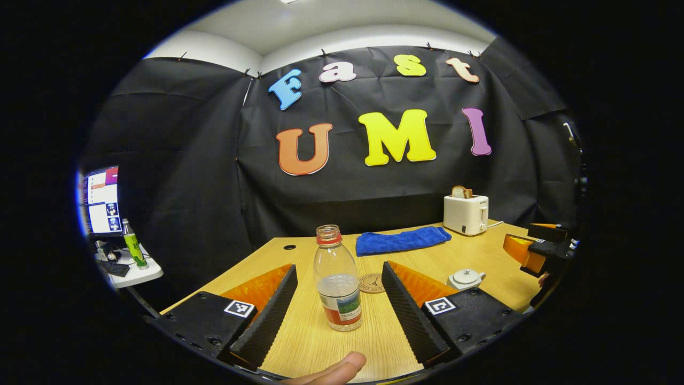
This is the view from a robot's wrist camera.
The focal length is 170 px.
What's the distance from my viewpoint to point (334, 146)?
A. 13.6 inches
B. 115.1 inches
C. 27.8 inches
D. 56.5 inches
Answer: C
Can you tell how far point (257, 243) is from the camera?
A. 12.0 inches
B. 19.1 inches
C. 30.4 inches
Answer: C
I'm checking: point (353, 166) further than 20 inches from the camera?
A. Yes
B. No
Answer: A
